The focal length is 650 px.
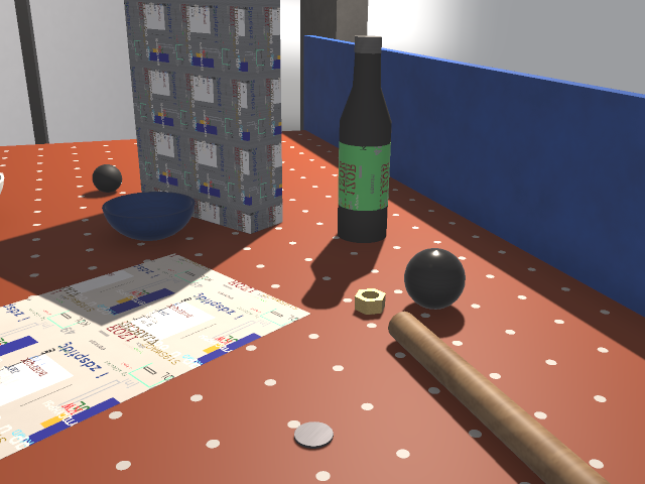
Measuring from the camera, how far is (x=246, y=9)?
27.49 inches

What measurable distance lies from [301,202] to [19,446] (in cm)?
55.0

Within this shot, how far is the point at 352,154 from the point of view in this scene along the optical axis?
2.388 feet

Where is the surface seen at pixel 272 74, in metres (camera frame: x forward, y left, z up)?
(0.752, 0.057, 0.194)

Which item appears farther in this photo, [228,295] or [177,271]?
[177,271]

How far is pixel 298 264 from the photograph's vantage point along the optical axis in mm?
698

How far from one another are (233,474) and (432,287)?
25.3cm

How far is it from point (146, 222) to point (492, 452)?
1.520 ft

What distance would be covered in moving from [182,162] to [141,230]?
0.432 feet

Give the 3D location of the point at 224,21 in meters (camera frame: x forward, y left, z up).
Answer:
(0.717, 0.107, 0.242)

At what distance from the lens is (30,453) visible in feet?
1.351

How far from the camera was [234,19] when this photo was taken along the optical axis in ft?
2.319

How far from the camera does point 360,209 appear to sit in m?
0.746

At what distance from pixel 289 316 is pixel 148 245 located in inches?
9.51

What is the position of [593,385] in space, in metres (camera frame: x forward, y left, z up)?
(0.480, -0.205, -0.109)

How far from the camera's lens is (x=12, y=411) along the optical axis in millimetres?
452

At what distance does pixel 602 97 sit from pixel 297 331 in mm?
362

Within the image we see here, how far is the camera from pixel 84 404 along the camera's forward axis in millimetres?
459

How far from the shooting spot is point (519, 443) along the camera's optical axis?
0.390 metres
